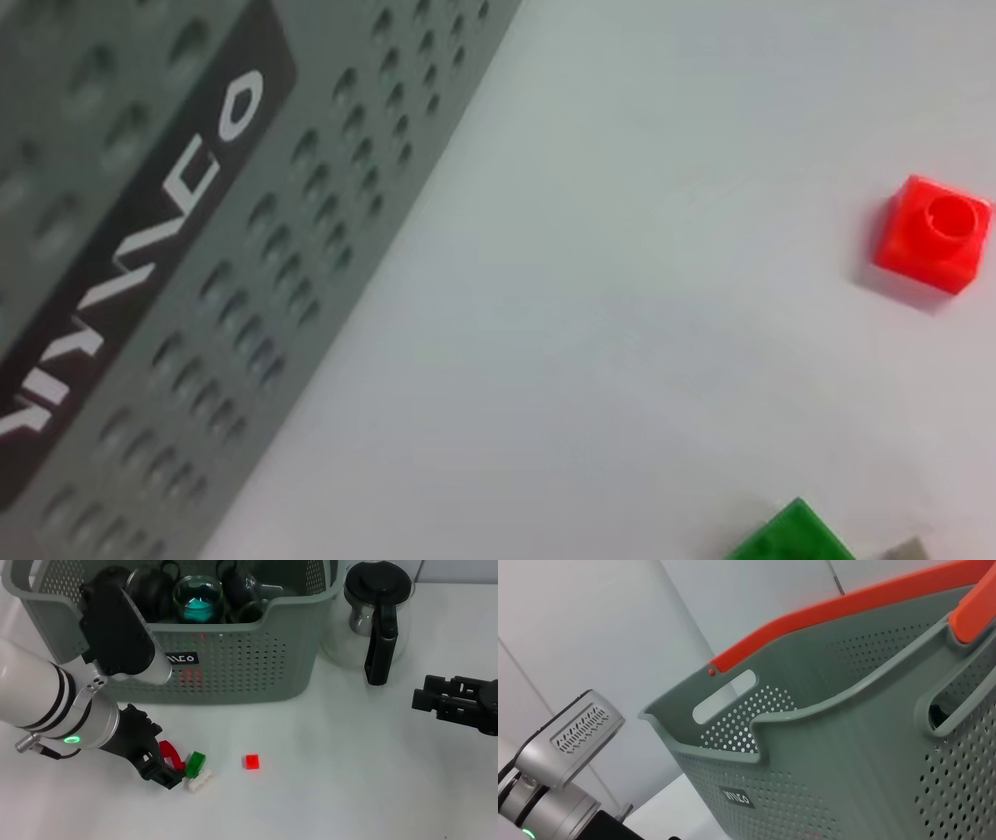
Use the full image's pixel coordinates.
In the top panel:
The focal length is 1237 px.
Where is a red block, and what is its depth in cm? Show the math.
Location: (938, 235)
Edges: (916, 281), (948, 189)
Span in the image = √((948 - 916)² + (281 - 189)²) = 97 px
True span ≈ 1.8 cm
Depth = focal length × true span / span in the image = 1237 × 1.8 / 97 = 23.0 cm
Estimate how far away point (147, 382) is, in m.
0.147
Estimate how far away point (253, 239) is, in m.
0.156
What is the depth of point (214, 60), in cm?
12.5
